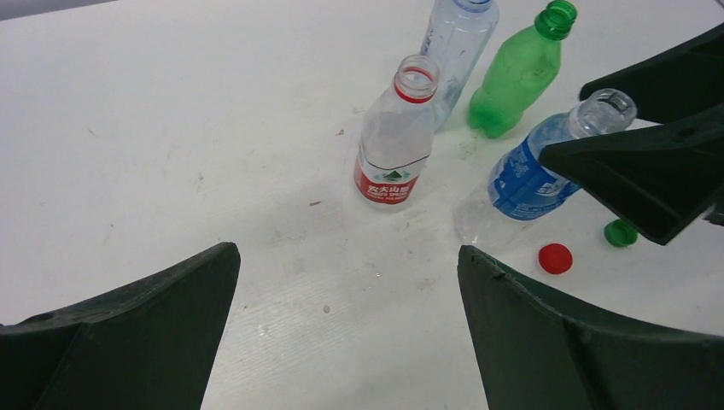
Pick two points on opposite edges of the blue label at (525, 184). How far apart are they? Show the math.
Actual span ≈ 5.3 cm
Opposite edges: (501, 159), (550, 210)
Span in pixels = √((550 − 501)² + (210 − 159)²) = 71 px
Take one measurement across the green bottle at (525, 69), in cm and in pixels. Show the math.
Actual span ≈ 6.0 cm
Opposite edges: (500, 48), (547, 87)
Span in pixels = √((547 − 500)² + (87 − 48)²) = 61 px
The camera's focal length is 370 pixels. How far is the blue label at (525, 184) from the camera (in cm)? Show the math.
Distance = focal length × actual span / span in pixels = 370 × 5.3 / 71 = 27.6 cm
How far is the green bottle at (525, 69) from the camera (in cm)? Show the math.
Distance = focal length × actual span / span in pixels = 370 × 6.0 / 61 = 36.4 cm
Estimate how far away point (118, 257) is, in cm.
35.3
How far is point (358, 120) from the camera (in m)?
0.436
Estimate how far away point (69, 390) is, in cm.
6.5
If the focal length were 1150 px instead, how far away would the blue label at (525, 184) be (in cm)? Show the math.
Distance = focal length × actual span / span in pixels = 1150 × 5.3 / 71 = 85.8 cm
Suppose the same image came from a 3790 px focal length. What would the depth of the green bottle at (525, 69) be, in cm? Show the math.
Distance = focal length × actual span / span in pixels = 3790 × 6.0 / 61 = 372.8 cm
